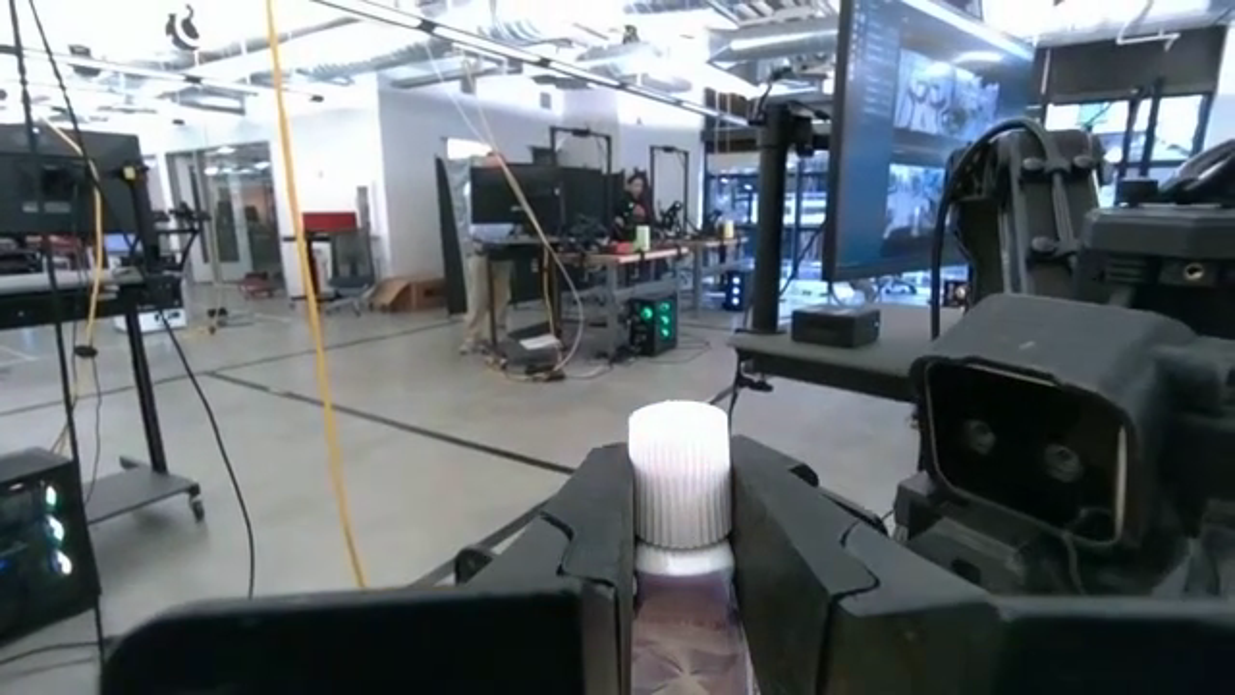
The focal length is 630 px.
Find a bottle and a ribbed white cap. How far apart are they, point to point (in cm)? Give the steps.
Bottle: at (687, 649), depth ≈ 9.5 cm
Ribbed white cap: at (680, 427), depth ≈ 9.1 cm
Offset across the image ≈ 3.4 cm
Depth offset = 9.5 - 9.1 = 0.4 cm
Distance = sqrt(offset across the image^2 + depth offset^2) = sqrt(3.4^2 + 0.4^2) = 3.4 cm
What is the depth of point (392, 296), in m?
6.478
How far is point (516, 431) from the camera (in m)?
3.546
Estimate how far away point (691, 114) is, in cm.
637.4
